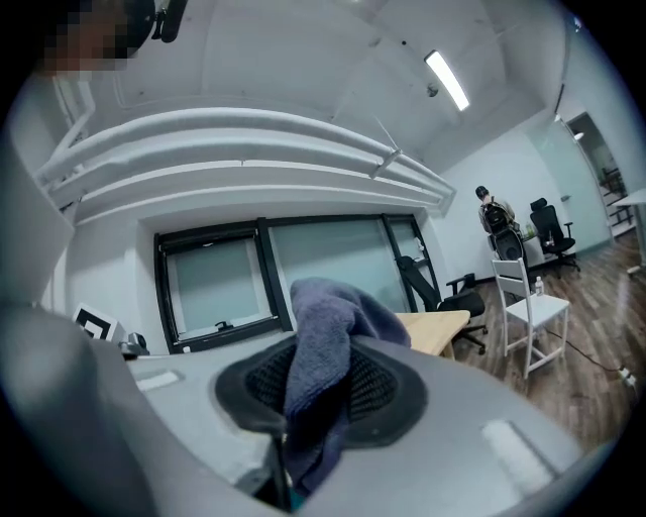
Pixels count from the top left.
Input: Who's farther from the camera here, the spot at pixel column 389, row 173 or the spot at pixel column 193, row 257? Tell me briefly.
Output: The spot at pixel column 389, row 173, I'd say.
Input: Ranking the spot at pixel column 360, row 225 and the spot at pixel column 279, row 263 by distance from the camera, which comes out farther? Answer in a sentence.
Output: The spot at pixel column 360, row 225 is deeper.
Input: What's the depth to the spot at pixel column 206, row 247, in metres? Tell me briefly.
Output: Maybe 1.11 meters.
